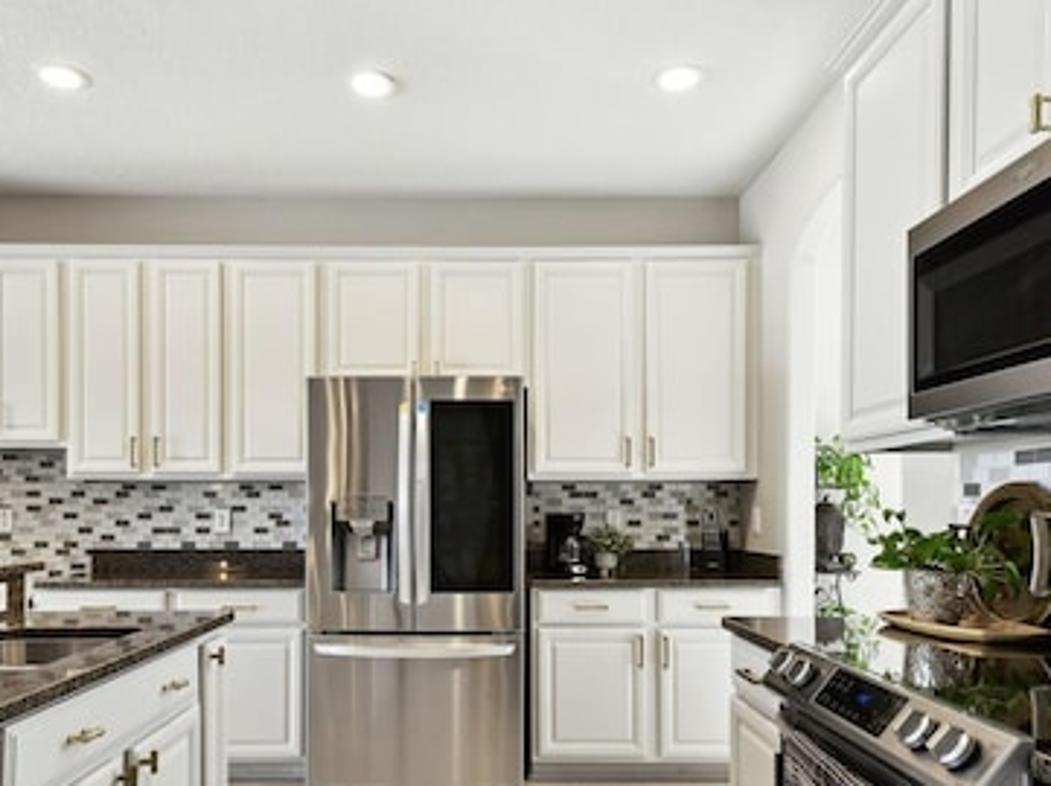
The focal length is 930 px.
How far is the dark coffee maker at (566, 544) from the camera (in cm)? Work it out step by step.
Edges: (565, 512), (566, 576)
Physical size ≈ 31.5 cm
Size in the image = √((566 − 565)² + (576 − 512)²) = 64 px
Depth = focal length × physical size ÷ size in the image = 930 × 31.5 ÷ 64 = 457.7 cm
